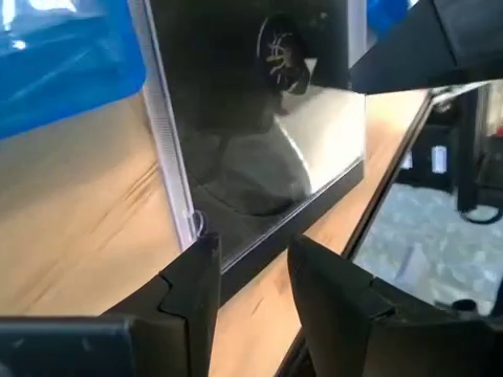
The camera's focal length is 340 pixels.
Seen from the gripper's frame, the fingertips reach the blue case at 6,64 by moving 5.5 centimeters left, 5.6 centimeters up and 2.4 centimeters back.
